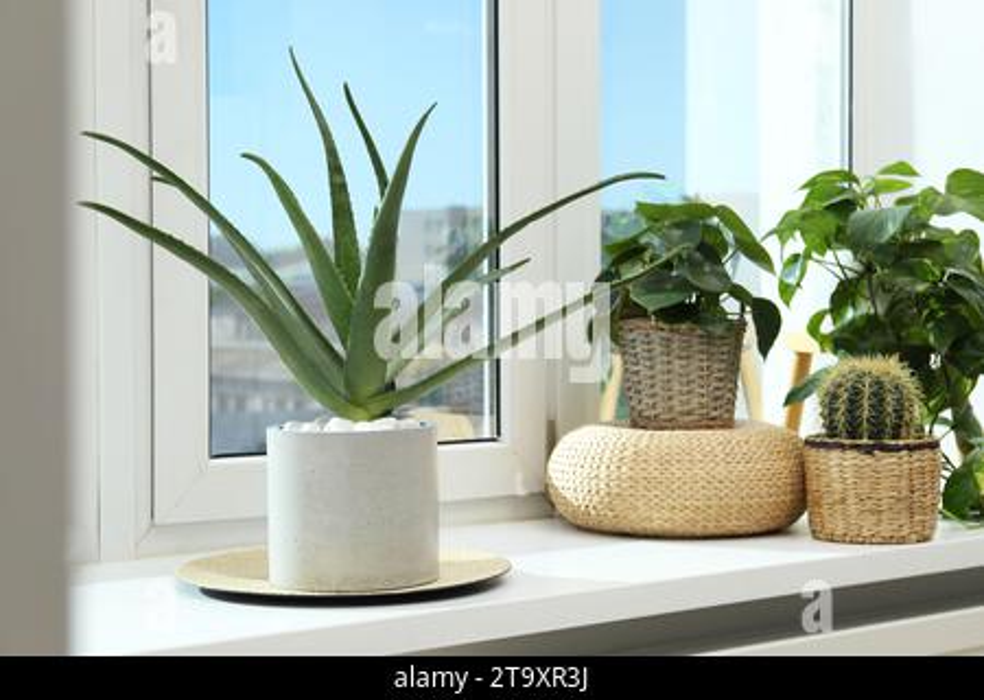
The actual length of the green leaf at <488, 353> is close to 0.3 m.
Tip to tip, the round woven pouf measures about 0.3 m.
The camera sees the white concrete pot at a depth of 1.7 m.
